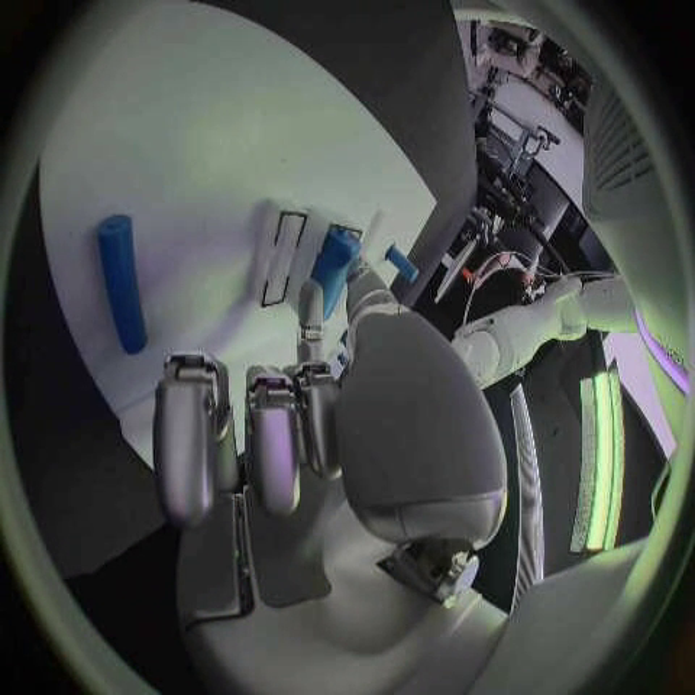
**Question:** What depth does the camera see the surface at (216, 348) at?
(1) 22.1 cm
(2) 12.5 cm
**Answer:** 2

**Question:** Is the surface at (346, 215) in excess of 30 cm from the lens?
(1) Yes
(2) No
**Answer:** 2

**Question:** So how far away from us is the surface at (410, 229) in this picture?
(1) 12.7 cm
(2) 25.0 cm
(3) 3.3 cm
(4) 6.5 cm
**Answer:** 2

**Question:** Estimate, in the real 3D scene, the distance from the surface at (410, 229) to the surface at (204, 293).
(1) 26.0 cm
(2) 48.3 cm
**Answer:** 1

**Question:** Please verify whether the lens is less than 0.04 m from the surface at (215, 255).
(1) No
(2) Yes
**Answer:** 1

